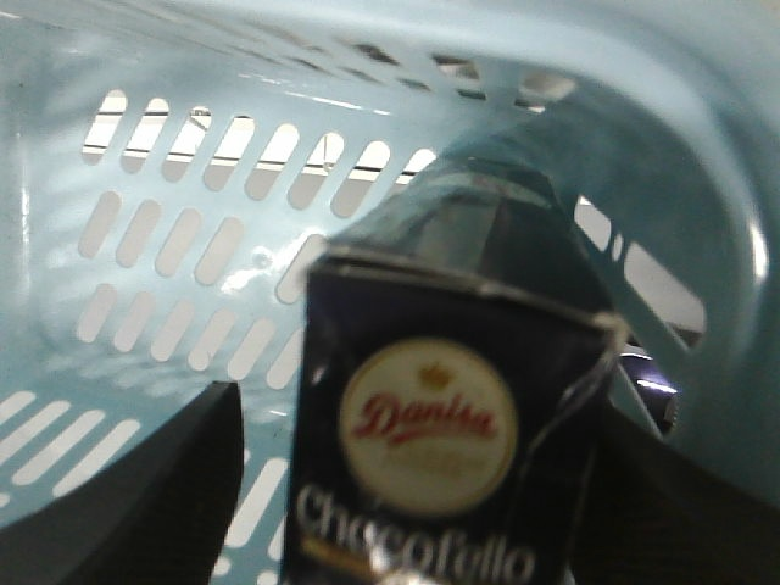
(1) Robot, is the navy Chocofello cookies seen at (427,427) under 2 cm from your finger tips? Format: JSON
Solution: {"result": false}
